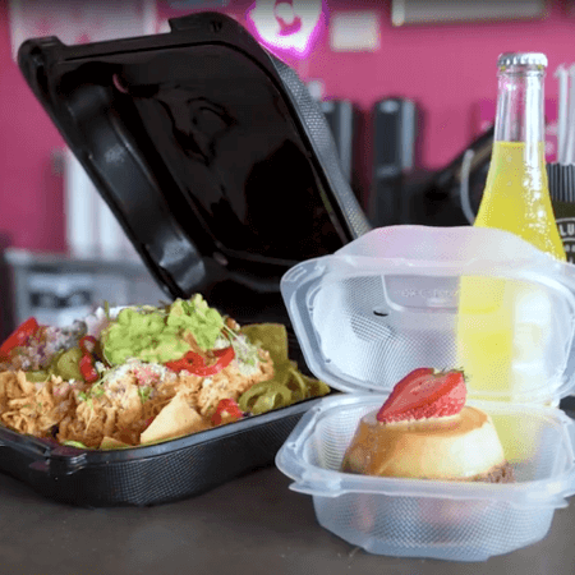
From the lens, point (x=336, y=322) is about 25 inches away.
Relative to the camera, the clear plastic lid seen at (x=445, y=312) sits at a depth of 25 inches.
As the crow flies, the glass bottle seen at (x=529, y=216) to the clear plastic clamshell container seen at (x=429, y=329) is 4 inches.
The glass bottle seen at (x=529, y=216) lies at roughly 26 inches from the camera.
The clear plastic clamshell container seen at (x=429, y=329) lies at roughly 25 inches from the camera.
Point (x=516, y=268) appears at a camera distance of 22 inches.
